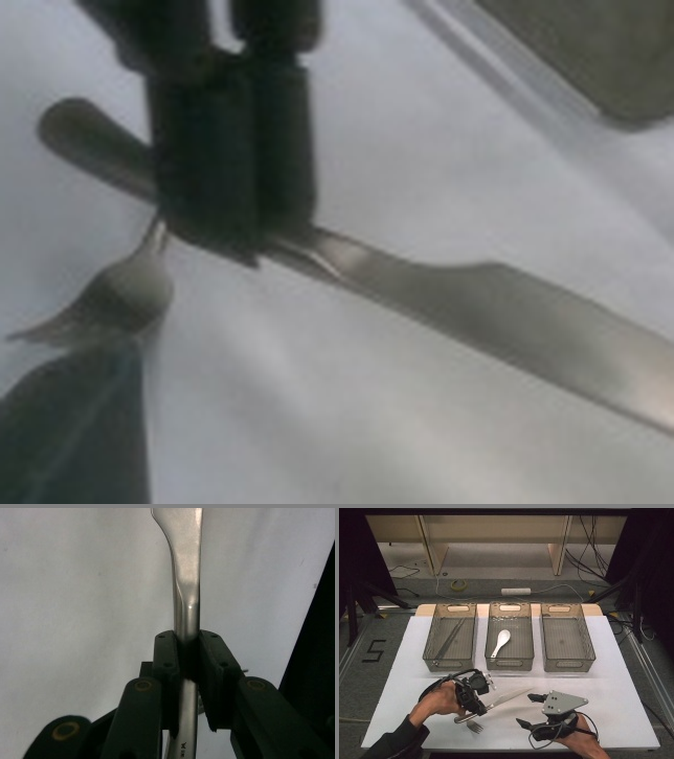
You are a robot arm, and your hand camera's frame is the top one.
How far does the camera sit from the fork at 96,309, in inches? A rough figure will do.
About 10 inches
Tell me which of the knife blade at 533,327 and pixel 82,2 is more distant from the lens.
The knife blade at 533,327
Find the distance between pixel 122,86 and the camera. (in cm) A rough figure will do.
About 34 centimeters
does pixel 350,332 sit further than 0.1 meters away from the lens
Yep
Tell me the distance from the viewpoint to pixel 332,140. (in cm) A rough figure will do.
About 32 centimeters
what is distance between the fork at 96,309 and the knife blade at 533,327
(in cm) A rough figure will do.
About 12 centimeters
